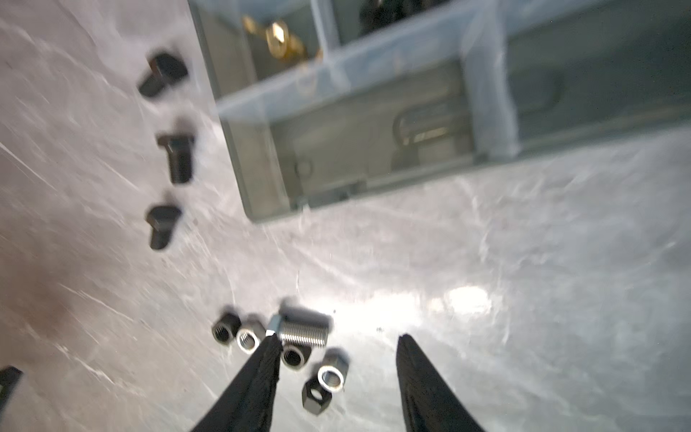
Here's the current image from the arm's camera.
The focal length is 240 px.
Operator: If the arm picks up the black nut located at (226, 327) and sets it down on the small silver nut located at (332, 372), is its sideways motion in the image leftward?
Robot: no
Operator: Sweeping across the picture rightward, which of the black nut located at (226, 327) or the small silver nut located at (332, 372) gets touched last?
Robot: the small silver nut
